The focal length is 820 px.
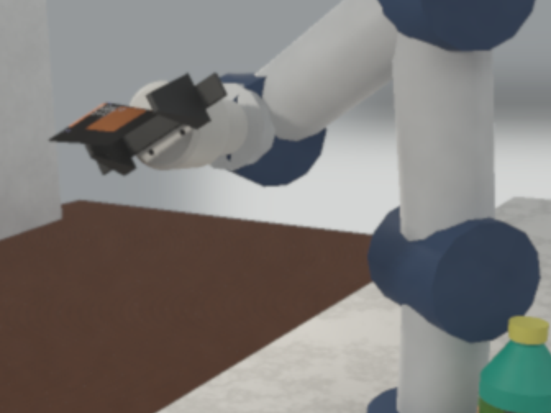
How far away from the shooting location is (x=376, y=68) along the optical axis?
711 millimetres

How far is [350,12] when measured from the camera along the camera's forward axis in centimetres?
70.4

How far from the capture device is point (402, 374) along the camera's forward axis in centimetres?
75.5

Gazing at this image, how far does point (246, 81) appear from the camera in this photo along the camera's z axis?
790mm

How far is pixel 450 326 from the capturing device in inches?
27.05
